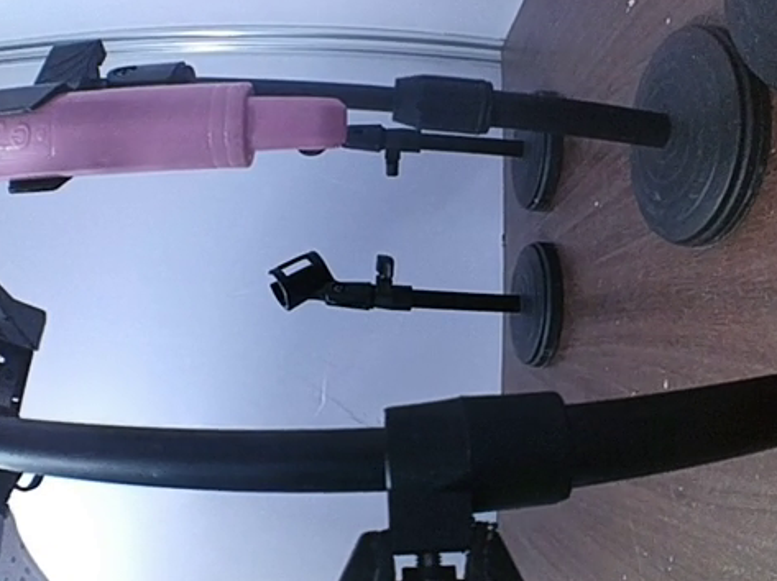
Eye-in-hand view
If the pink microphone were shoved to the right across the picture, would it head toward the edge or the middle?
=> the middle
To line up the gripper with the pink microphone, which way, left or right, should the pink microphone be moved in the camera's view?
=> right
